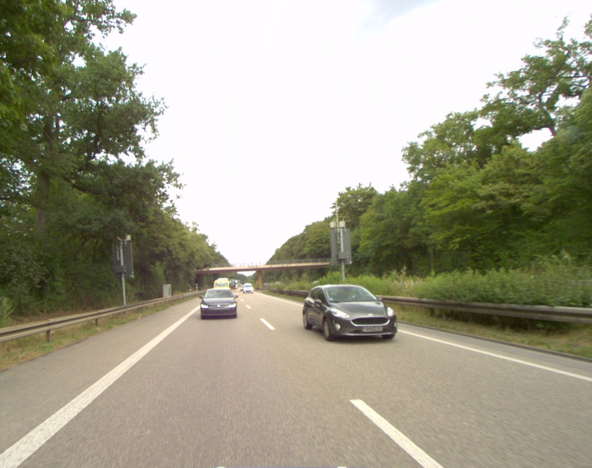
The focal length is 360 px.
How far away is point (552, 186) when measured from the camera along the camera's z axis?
29.6 meters

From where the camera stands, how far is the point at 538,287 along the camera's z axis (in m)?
9.06

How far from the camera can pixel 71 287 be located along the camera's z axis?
17.4 metres

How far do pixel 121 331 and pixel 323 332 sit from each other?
25.1ft

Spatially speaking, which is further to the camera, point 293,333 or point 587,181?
point 587,181

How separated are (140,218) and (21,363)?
19608 mm

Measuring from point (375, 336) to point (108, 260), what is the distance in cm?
2052

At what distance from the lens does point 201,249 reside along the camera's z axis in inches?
2368

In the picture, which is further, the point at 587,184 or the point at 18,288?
the point at 587,184

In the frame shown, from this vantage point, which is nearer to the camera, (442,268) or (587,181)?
(587,181)

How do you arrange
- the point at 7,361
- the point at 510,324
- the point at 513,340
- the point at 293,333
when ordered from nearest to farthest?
the point at 7,361 → the point at 513,340 → the point at 510,324 → the point at 293,333

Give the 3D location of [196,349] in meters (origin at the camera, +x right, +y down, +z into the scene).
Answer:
(-2.64, 3.01, 8.84)

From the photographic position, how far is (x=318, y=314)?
10.8 meters

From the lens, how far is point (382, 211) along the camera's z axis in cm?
5612

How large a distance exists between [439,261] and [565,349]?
3898cm

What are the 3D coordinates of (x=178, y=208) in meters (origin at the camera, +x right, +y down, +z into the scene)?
(-13.53, -2.94, 39.69)

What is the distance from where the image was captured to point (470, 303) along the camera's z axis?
35.2 feet

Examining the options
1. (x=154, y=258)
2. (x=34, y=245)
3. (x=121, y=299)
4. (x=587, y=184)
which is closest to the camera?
(x=34, y=245)

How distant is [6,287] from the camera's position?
12.6 meters

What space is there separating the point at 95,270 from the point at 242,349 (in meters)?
18.6

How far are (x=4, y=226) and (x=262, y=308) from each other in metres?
15.0

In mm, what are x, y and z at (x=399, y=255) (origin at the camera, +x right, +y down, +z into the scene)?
(14745, 3621, 58590)

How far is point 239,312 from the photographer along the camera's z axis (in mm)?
19677
